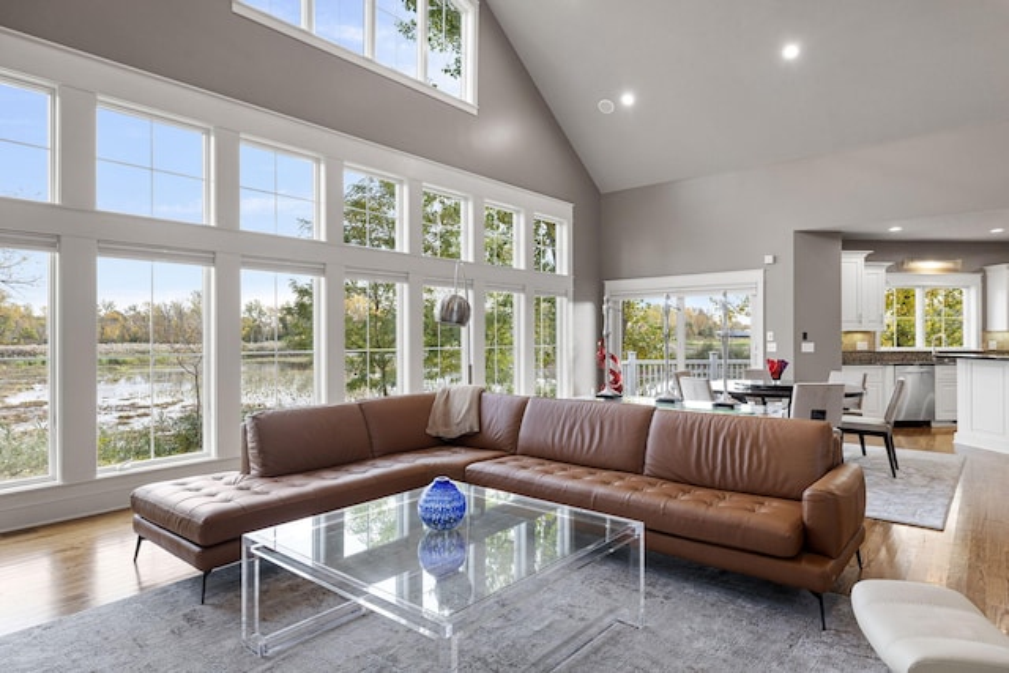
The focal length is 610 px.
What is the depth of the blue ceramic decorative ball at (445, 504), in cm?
264.1
